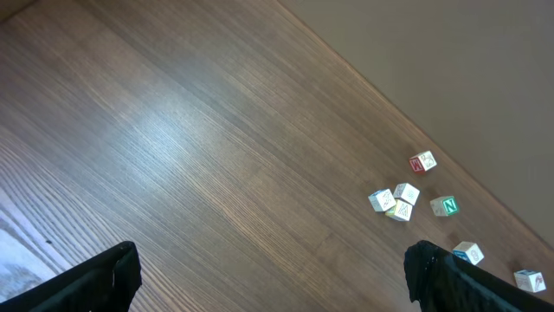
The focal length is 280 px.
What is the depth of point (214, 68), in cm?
51.1
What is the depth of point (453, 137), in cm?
54.5
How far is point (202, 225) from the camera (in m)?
0.447
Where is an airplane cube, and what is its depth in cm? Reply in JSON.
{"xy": [466, 250], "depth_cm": 50.5}
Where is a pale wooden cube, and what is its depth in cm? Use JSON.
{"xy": [407, 191], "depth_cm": 50.2}
